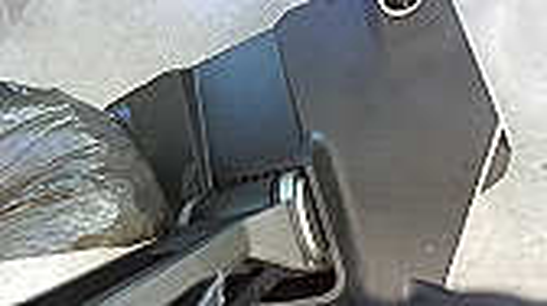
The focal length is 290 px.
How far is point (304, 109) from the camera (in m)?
0.420
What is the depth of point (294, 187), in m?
0.370
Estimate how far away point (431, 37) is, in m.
0.366
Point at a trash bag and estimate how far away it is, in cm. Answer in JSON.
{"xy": [83, 200], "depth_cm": 29.5}
